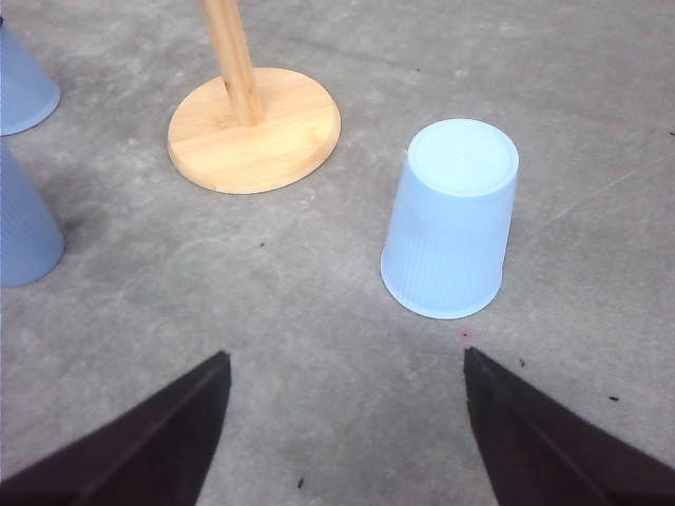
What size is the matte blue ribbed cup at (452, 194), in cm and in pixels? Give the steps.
Real span ≈ 12.5 cm
Edge pixels: (433, 317), (464, 119)
Span in pixels = sqrt((464 - 433)^2 + (317 - 119)^2) = 200 px
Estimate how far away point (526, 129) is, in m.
0.409
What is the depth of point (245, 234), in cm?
36.0
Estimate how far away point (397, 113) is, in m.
0.429
